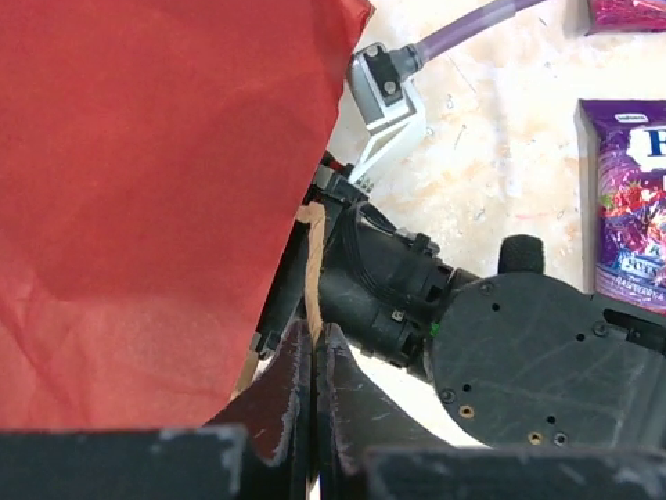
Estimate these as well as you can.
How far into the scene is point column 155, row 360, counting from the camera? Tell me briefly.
22.9 centimeters from the camera.

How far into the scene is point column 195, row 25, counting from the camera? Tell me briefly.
24.8 centimeters from the camera.

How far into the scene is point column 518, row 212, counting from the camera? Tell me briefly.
39.8 centimeters from the camera.

